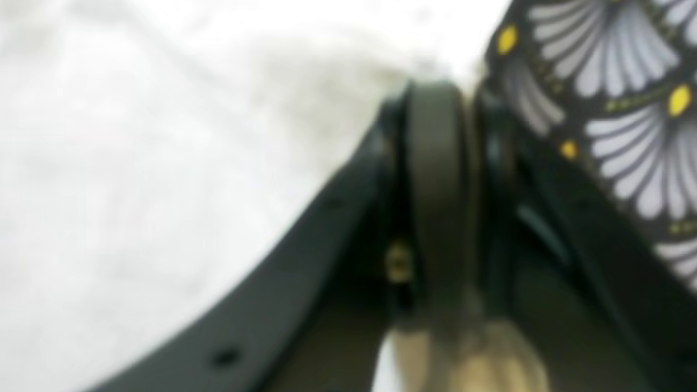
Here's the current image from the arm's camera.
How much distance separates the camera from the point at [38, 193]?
The point at [38, 193] appears at a camera distance of 5.1in.

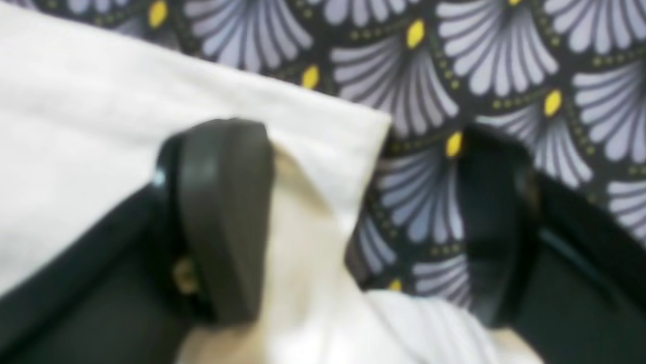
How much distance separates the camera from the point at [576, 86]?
The point at [576, 86] appears at a camera distance of 4.5in.

